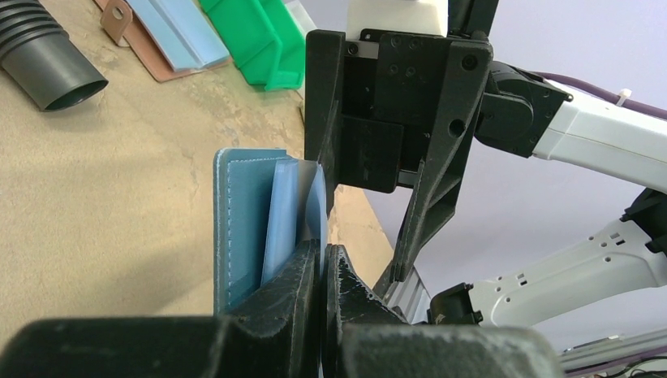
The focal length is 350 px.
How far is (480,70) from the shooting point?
17.2 cm

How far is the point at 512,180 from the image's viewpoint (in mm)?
678

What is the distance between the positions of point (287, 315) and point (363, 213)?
620 mm

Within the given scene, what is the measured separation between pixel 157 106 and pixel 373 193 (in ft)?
1.613

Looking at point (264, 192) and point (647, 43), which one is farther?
point (647, 43)

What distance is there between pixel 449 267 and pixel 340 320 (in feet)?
2.432

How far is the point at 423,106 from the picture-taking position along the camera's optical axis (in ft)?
0.664

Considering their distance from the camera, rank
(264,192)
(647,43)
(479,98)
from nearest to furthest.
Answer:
(264,192), (479,98), (647,43)

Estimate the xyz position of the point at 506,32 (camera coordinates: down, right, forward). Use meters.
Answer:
(-0.295, 0.327, 0.649)

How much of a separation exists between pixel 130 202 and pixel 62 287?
0.079 m

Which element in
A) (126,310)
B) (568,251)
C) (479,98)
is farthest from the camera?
(568,251)

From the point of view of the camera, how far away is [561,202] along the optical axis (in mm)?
649

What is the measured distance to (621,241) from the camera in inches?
14.07

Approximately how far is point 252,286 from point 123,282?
18.7 centimetres

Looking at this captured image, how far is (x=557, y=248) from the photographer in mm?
661

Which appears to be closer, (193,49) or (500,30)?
(193,49)

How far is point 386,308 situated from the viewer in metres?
0.079

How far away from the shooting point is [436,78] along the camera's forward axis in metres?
0.193

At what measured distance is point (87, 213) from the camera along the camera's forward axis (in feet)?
0.794

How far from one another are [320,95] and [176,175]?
19.2 cm

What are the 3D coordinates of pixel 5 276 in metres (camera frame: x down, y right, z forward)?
(0.047, -0.177, 0.191)

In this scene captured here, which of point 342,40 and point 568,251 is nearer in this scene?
point 342,40

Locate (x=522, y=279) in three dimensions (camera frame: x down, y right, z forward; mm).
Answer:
(107, 225, 407)
